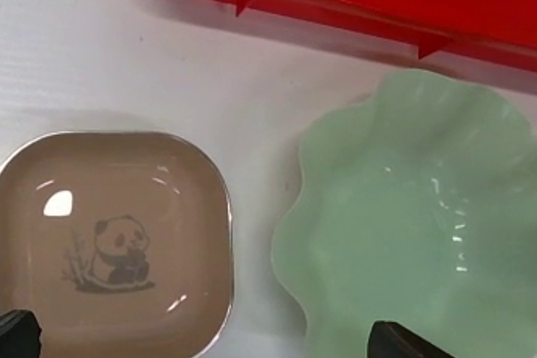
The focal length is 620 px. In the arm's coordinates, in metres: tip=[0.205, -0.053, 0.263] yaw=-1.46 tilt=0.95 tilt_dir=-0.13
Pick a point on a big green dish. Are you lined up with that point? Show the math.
Big green dish: pixel (428, 222)
Where the gripper would land if lowered vertically: (91, 293)
Gap right in the image ≈ 0.251 m
Gap up in the image ≈ 0.054 m
Image right, in the arm's axes = (cos(yaw), sin(yaw)) = (cos(-1.46), sin(-1.46)) = (0.111, -0.994)
Image up, in the arm's axes = (-sin(yaw), cos(yaw)) = (0.994, 0.111)
Move = gap right · image right + gap up · image up = 0.251 · (0.111, -0.994) + 0.054 · (0.994, 0.111) = (0.082, -0.243) m
Goal = tip + move = (0.205, -0.053) + (0.082, -0.243) = (0.287, -0.296) m
Length of the move = √(0.082² + (-0.243)²) = 0.256 m
Lined up (within 0.02 m)? 0.256 ≥ 0.02, so no
